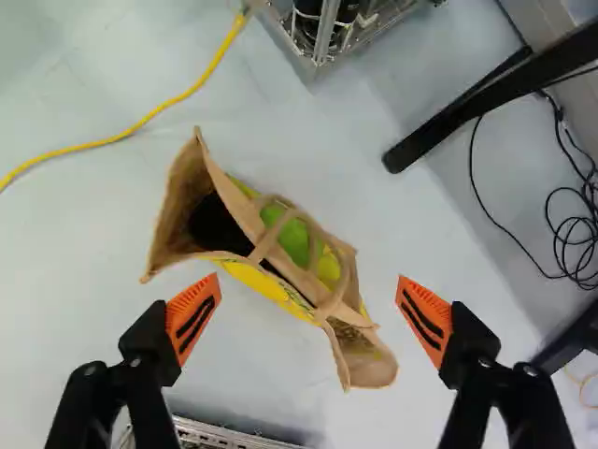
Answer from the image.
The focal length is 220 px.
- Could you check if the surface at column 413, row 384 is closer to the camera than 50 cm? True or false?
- false
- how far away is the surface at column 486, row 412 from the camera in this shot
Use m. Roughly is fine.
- I'd say 0.08 m.
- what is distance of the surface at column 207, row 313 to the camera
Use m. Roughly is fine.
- Its depth is about 0.16 m.
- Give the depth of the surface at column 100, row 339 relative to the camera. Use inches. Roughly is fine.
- That's 23 in.
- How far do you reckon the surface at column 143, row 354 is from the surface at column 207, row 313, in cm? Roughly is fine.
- Roughly 6 cm in a straight line.
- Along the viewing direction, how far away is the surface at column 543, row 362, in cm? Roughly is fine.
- Approximately 72 cm.
